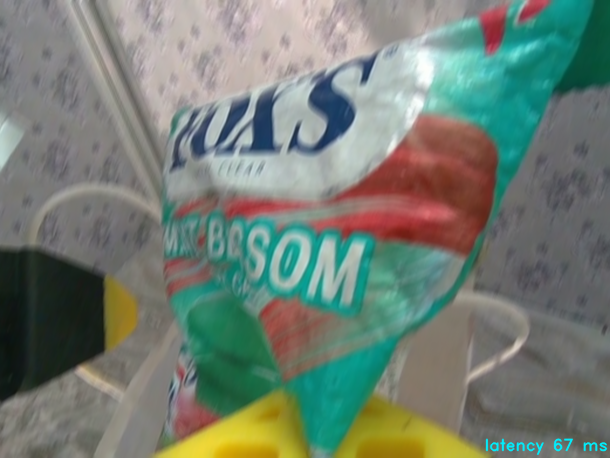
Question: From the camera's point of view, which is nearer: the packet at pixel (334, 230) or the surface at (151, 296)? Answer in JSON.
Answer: {"result": "packet at pixel (334, 230)"}

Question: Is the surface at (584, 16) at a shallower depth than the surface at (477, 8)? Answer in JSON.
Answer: {"result": true}

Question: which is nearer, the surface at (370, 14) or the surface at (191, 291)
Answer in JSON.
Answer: {"result": "surface at (191, 291)"}

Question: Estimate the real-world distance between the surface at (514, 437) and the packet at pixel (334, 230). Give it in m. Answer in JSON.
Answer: {"result_m": 0.458}

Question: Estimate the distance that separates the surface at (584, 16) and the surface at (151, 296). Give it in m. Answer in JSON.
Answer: {"result_m": 0.612}

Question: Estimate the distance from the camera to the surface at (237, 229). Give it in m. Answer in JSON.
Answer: {"result_m": 0.089}

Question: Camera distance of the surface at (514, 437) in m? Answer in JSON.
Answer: {"result_m": 0.431}

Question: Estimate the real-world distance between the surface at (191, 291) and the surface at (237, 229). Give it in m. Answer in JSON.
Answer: {"result_m": 0.037}

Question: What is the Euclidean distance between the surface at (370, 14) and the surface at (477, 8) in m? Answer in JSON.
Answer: {"result_m": 0.092}

